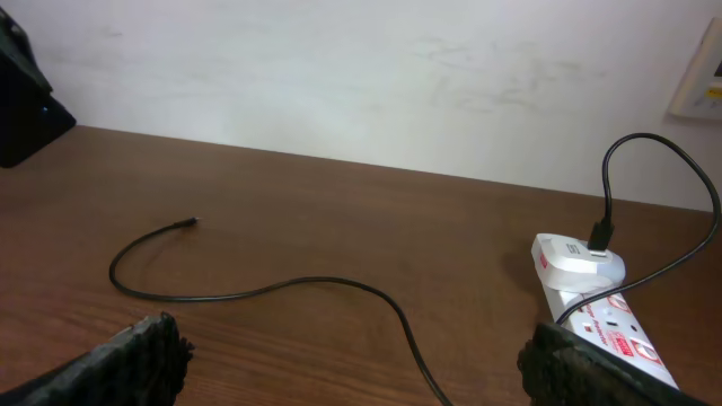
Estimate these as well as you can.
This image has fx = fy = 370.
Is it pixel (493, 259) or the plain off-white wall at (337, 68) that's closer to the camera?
Pixel (493, 259)
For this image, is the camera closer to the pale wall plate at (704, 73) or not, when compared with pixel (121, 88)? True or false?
True
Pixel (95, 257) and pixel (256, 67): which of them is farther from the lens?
Pixel (256, 67)
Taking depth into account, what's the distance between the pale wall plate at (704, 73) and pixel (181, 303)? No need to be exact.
Approximately 69 cm
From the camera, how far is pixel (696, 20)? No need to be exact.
Approximately 47 cm
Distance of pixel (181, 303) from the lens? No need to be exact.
Approximately 33 cm
